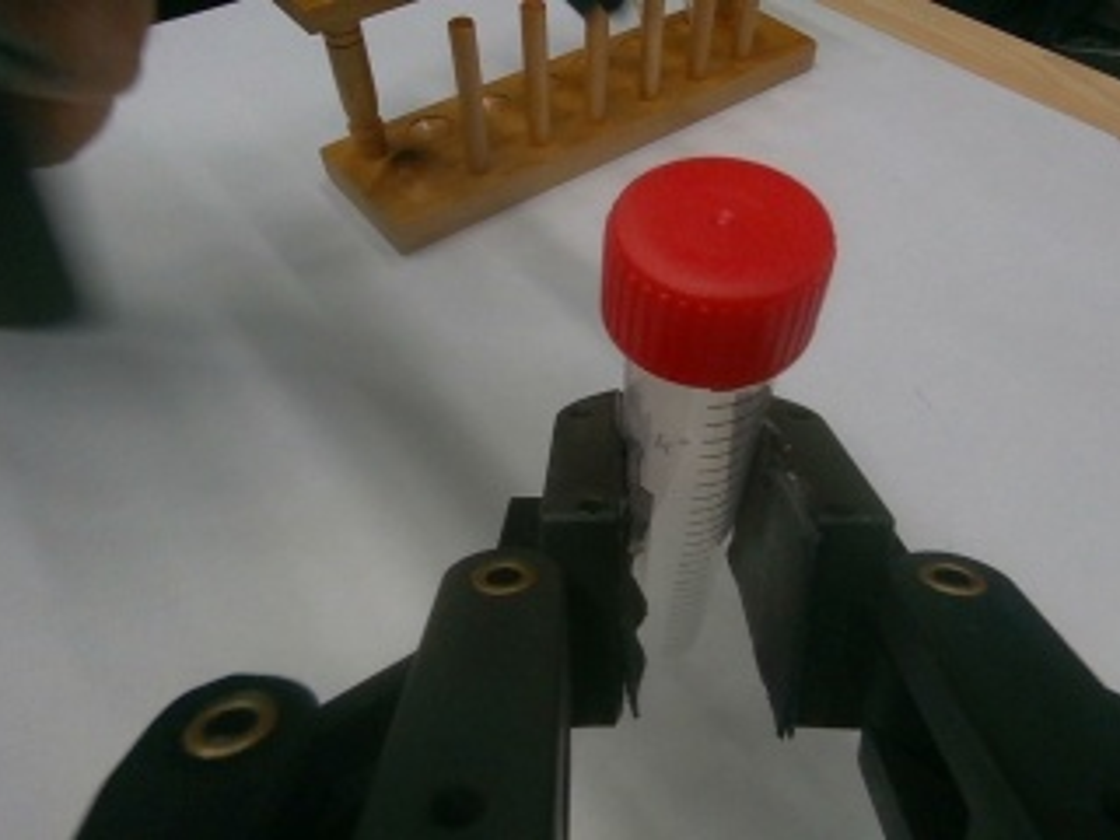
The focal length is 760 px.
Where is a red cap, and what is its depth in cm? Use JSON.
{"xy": [719, 236], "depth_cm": 5.5}
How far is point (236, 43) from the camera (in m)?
0.41
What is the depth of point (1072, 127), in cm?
35.9
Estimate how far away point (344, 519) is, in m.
0.23
